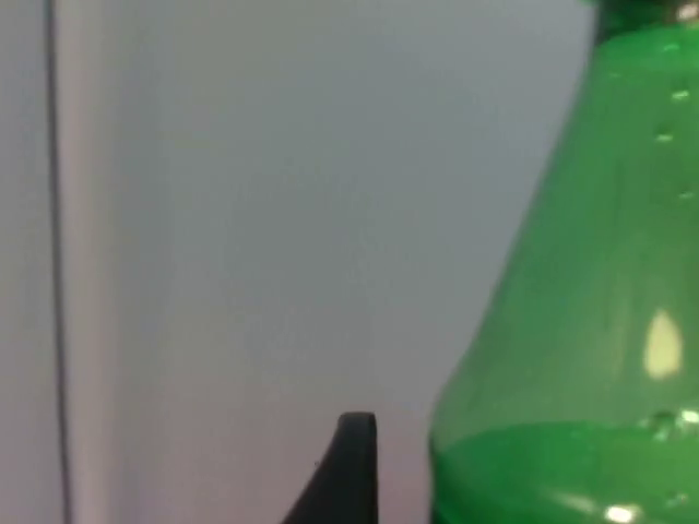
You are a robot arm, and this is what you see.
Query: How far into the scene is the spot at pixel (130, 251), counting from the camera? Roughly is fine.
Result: 23 cm
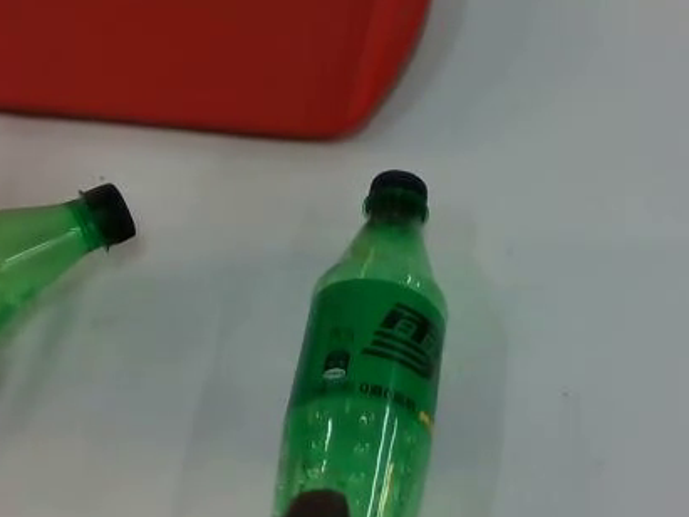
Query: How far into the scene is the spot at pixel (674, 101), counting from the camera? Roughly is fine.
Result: 58 cm
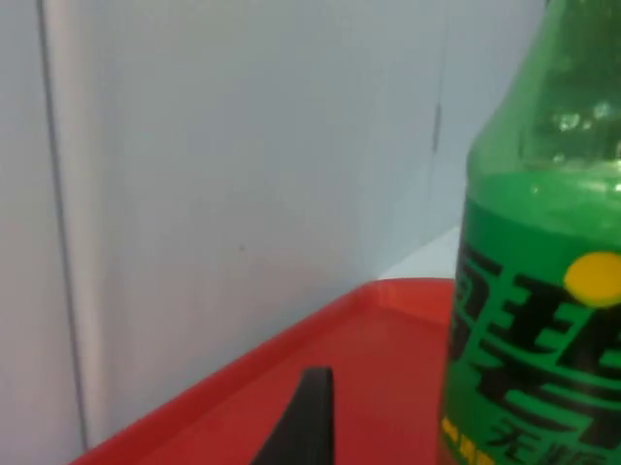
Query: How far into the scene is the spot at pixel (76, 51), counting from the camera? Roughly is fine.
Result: 23 cm
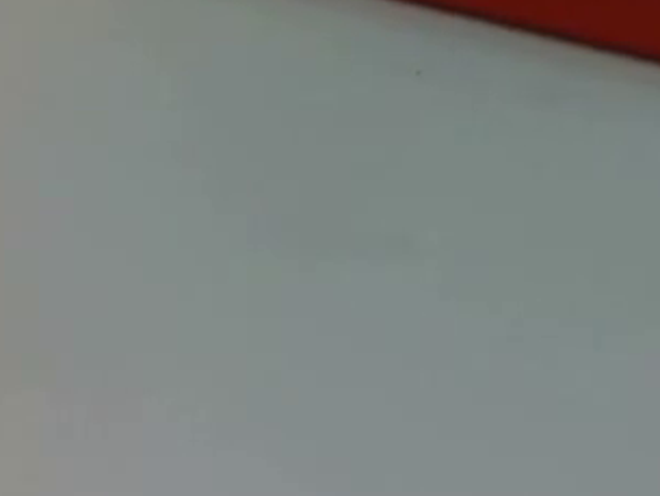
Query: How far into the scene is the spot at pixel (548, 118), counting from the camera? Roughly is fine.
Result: 55 cm
